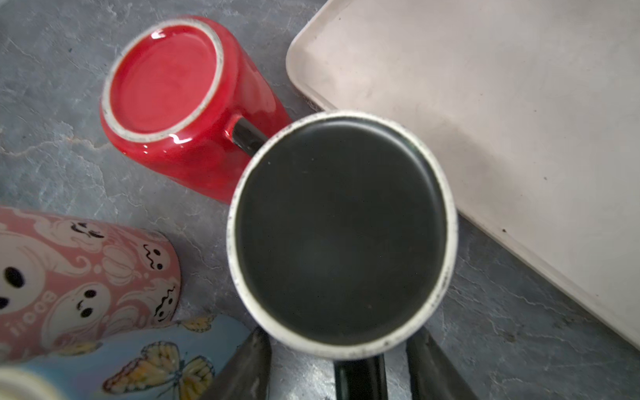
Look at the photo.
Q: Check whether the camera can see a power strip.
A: No.
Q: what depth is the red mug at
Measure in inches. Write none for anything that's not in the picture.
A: Roughly 5.4 inches.
